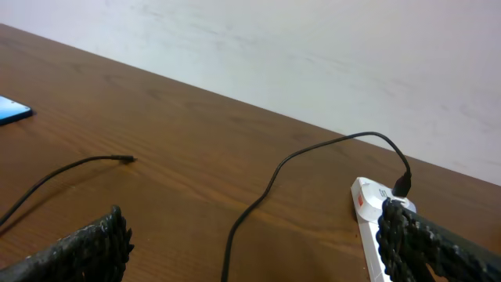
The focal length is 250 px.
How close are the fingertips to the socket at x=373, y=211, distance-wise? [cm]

around 28.6 centimetres

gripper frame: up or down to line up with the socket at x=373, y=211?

down

